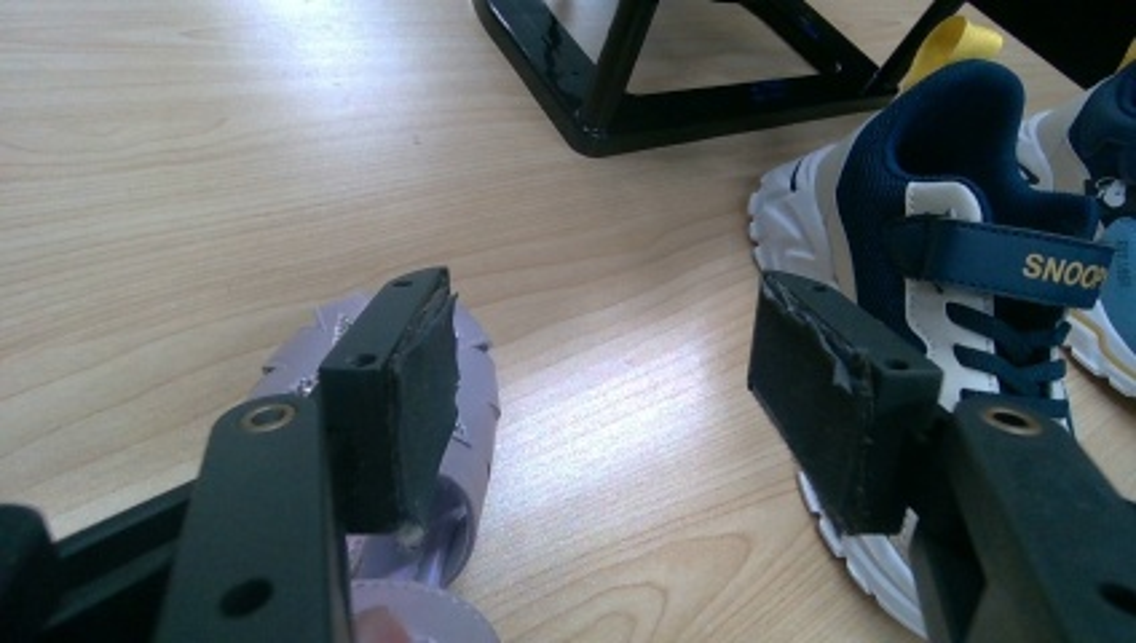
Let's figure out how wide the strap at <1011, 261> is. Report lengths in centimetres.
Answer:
2.0 cm
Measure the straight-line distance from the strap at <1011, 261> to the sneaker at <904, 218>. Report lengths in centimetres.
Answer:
3.5 cm
